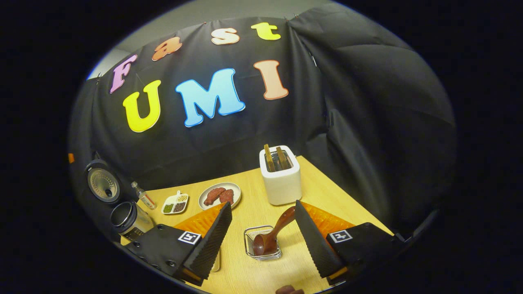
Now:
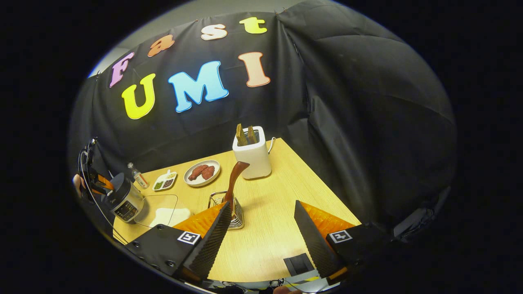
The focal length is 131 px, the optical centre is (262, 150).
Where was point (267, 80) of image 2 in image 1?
[285, 92]
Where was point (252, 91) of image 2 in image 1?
[269, 104]
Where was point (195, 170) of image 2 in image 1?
[210, 194]
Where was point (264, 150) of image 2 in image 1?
[299, 175]
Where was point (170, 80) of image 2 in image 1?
[177, 88]
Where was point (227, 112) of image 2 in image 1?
[243, 128]
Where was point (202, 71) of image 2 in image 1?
[214, 79]
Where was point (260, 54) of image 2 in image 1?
[277, 62]
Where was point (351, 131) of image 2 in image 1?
[372, 146]
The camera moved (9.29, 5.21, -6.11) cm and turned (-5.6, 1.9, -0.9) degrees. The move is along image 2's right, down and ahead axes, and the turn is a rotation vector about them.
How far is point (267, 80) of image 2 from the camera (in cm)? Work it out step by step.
Match in image 1: (285, 92)
Lens distortion: too large to triangulate
Estimated depth ≈ 78.9 cm
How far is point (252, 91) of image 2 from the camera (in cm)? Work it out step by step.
Match in image 1: (269, 104)
Lens distortion: too large to triangulate
Estimated depth ≈ 79.0 cm
